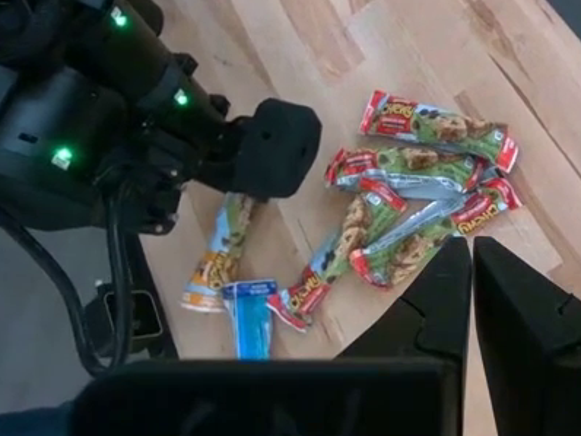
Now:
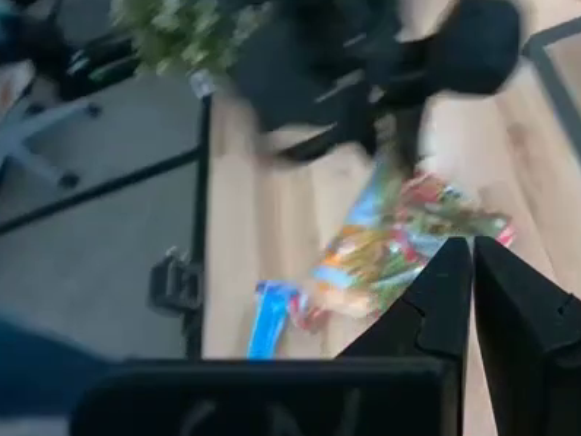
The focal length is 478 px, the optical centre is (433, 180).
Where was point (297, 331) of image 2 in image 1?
[289, 329]
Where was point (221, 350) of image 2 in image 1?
hidden
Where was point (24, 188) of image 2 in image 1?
out of view
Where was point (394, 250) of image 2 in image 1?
[376, 202]
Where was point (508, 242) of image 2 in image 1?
[513, 156]
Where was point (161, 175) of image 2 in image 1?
hidden
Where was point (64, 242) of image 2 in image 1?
[10, 264]
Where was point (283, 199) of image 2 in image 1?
hidden
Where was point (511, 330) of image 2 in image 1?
on the gripper
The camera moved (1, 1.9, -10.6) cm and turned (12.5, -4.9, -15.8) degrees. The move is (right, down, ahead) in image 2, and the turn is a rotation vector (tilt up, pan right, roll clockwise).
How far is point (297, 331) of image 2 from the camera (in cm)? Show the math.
Same point in image 1: (289, 329)
Lens distortion: small
Without the rotation = (289, 329) rotated by (-12.5, 4.9, 15.8) degrees = (270, 402)
Disparity in y = 402 - 331 = 71 px
Pixels from centre = 402 - 180 = 222 px
Depth = (focal length * move down - pixels from centre * move ahead) / disparity = (478 * 1.9 - 222 * (-10.6)) / 71 = (908.2 - (-2353.2)) / 71 = 3261.4 / 71 = 45.9 cm
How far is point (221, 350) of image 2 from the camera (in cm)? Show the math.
Same point in image 1: hidden, so can't triangulate
Estimated depth: about 47.7 cm
